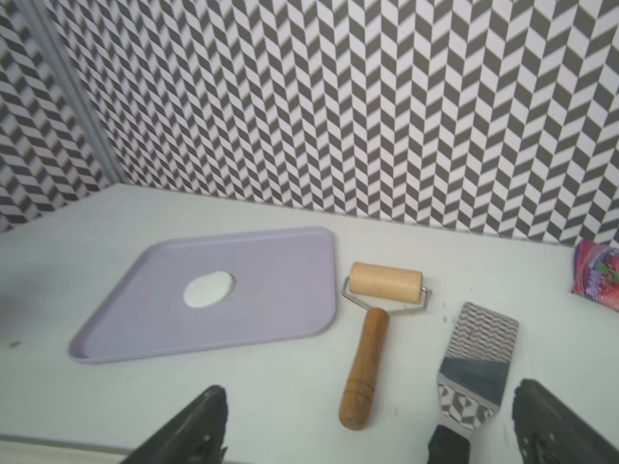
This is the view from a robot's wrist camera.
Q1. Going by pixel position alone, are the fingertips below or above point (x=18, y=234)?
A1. In the image, the fingertips are below point (x=18, y=234).

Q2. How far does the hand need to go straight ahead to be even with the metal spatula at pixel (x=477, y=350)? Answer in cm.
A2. 16.3 centimetres ahead.

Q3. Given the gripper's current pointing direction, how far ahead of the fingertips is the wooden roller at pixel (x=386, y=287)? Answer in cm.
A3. About 23.0 centimetres.

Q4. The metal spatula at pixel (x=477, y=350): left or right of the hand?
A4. Right, I think.

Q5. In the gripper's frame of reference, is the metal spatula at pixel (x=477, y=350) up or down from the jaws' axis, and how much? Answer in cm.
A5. Move the gripper 16.6 centimetres down.

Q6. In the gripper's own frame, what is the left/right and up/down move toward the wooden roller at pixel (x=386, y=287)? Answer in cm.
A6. Go 4.8 centimetres right and 14.0 centimetres down.

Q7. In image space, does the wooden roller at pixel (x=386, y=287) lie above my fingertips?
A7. Yes.

